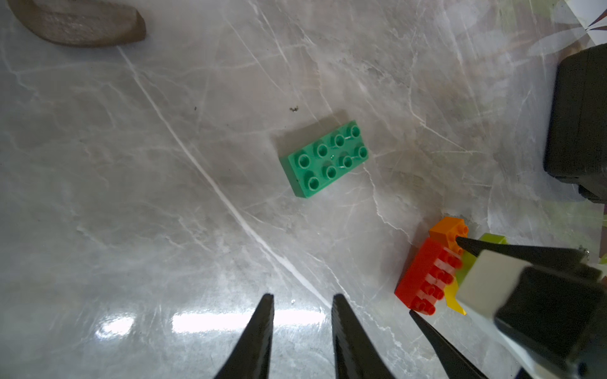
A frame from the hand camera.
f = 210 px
**Question:** Looking at this photo, what's the depth of the point at x=238, y=134 (cm)? A rough figure will do. Just the number.
**Answer:** 15

**Question:** From the point at x=130, y=34, how far is the point at x=238, y=134 (cm)? A rough figure will do. Just the number.
**Answer:** 7

**Question:** Along the viewing direction, how far away is the point at x=538, y=213 (cm)? A rough figure will do. Just the number.
**Answer:** 34

**Question:** how much deeper in the frame is the point at x=395, y=64 than the point at x=468, y=276
[cm] A rough figure will do. Just the number.
**Answer:** 10

**Question:** Which object has the greater depth, the point at x=208, y=294 or the point at x=130, y=34?
**Answer:** point at x=208, y=294

**Question:** Give the depth of the point at x=58, y=86 relative to the camera. [cm] A rough figure will do. Just the number.
**Answer:** 11

